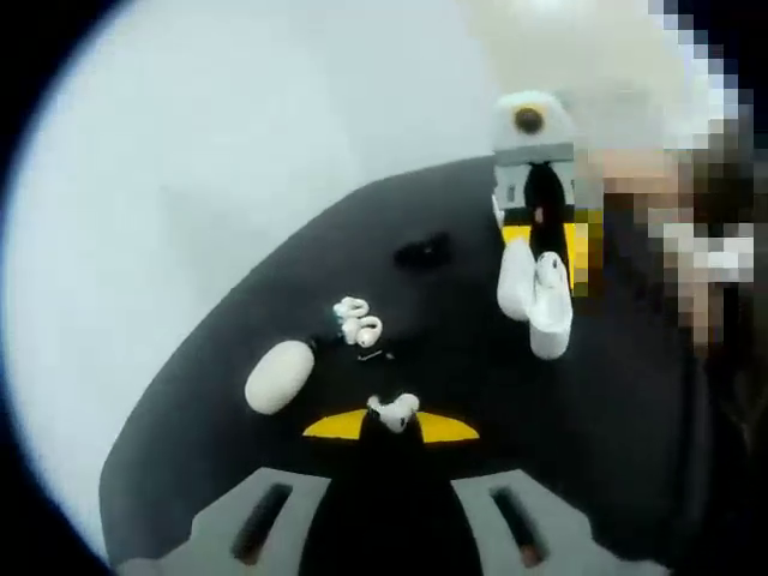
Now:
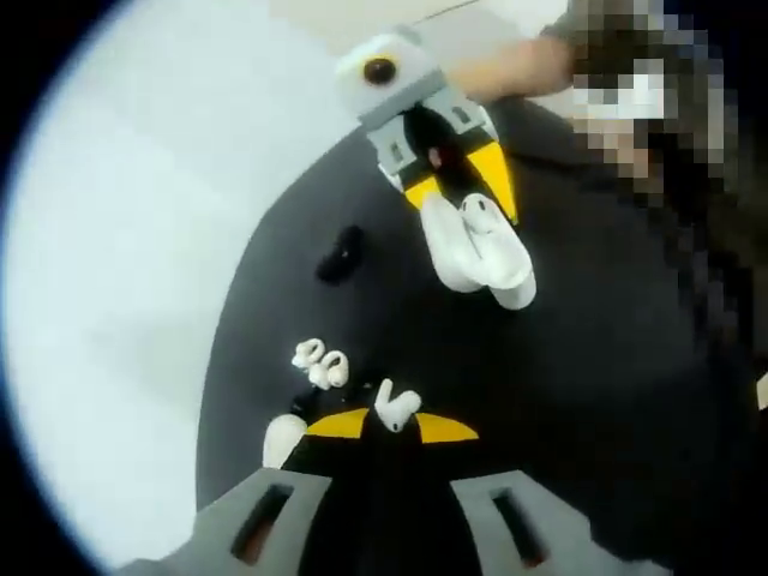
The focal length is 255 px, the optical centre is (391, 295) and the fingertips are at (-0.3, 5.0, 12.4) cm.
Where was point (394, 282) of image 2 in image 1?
[456, 291]
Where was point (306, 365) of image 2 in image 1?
[344, 316]
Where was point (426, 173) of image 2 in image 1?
[526, 221]
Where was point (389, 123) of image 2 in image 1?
[516, 166]
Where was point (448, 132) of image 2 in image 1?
[559, 198]
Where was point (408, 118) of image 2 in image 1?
[533, 170]
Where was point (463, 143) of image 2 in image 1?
[566, 213]
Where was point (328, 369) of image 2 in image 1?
[361, 327]
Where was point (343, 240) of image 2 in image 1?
[432, 239]
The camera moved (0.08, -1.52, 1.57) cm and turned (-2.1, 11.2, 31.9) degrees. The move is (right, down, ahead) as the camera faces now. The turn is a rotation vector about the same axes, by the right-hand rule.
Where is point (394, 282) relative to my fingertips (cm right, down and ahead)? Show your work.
Match in image 1: (456, 291)
Lens distortion: too large to triangulate
Depth by eye ≈ 17.4 cm
Right of the camera = (x − centre x) × depth / focal length = (394 − 391) × 17.4 / 255 = 0.2 cm
Down from the camera = (y − centre y) × depth / focal length = (282 − 295) × 17.4 / 255 = -0.9 cm
Offset = (right, down, depth) − fingertips = (0.2, -0.9, 17.4) − (-0.3, 5.0, 12.4) = (0.5, -5.9, 5.0) cm
Between the fingers? no
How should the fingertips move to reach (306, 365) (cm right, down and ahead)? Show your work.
Match in image 1: (344, 316)
Lens distortion: too large to triangulate
Depth by eye ≈ 17.6 cm
Right of the camera ≈ -6.3 cm
Down from the camera ≈ 5.2 cm
Offset = (right, down, depth) − fingertips = (-6.3, 5.2, 17.6) − (-0.3, 5.0, 12.4) = (-6.0, 0.2, 5.2) cm
Between the fingers? no
